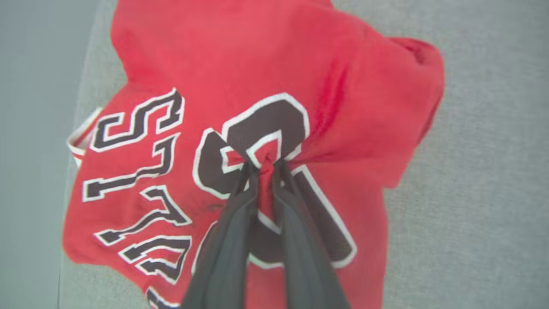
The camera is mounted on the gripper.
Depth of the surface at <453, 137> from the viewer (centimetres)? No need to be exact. 13 centimetres.
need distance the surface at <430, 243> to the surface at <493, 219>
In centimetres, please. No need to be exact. 5 centimetres.
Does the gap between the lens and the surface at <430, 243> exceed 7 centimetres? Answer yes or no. Yes.
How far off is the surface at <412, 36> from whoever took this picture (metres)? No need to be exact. 0.14 metres.
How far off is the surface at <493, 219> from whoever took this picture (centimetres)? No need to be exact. 13 centimetres.
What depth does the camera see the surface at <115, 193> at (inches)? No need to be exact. 5 inches.
